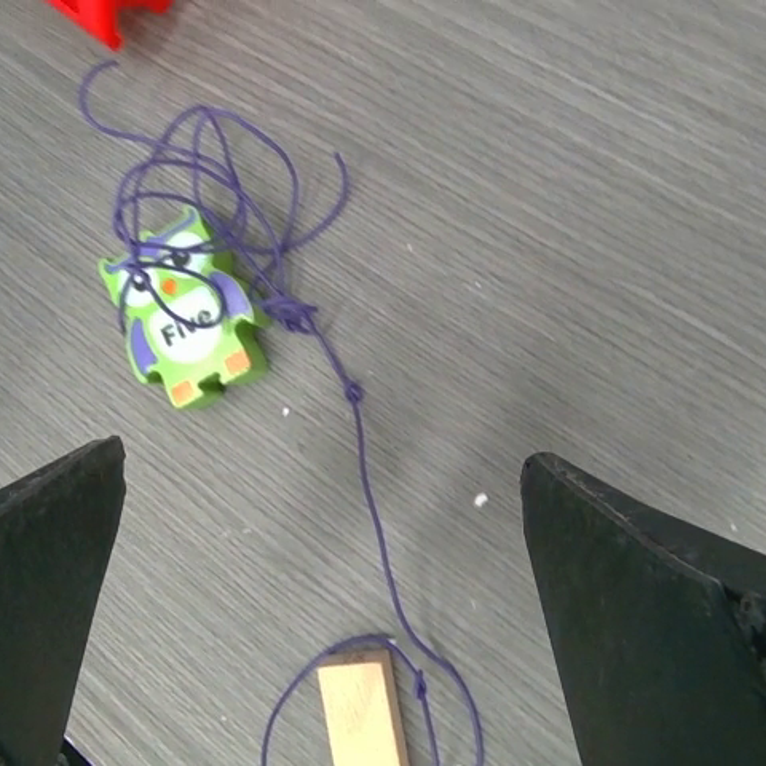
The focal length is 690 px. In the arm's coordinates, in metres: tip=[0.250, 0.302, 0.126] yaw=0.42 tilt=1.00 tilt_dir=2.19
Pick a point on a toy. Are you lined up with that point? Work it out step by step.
Toy: at (200, 359)
Spot straight below the gripper: (412, 455)
Error right in the image ~ -0.076 m
Error up in the image ~ 0.035 m
Image right, in the arm's axes = (cos(yaw), sin(yaw)) = (cos(0.42), sin(0.42)) = (0.913, 0.408)
Image up, in the arm's axes = (-sin(yaw), cos(yaw)) = (-0.408, 0.913)
Move = error right * image right + error up * image up = -0.076 * (0.913, 0.408) + 0.035 * (-0.408, 0.913) = (-0.084, 0.001) m
New position = tip + move = (0.250, 0.302) + (-0.084, 0.001) = (0.166, 0.303) m
Length of the move = sqrt((-0.084)**2 + 0.001**2) = 0.084 m
Lined up (within 0.02 m)? 0.084 >= 0.02, so no
